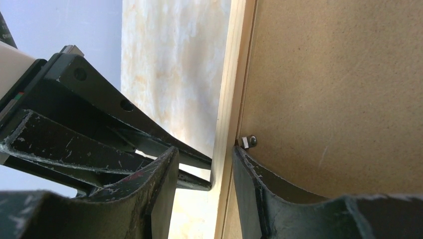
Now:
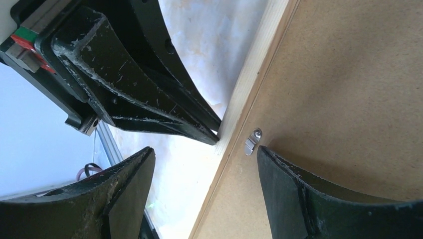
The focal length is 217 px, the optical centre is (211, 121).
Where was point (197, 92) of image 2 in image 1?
moved
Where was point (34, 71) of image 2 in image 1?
moved
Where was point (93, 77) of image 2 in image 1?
moved
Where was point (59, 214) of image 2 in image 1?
on the gripper
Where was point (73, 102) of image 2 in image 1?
moved
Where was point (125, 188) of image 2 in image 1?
on the gripper
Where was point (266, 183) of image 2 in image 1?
on the gripper
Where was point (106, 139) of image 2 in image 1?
hidden
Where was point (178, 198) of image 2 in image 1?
out of view
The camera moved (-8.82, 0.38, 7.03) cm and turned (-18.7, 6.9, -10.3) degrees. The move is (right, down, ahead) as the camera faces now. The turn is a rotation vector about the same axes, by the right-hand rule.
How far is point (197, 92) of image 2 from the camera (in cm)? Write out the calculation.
Match in image 1: it moved, so can't triangulate
Estimated depth: about 15.2 cm
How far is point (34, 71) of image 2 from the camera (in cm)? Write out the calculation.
Match in image 1: it moved, so can't triangulate
Estimated depth: about 8.9 cm
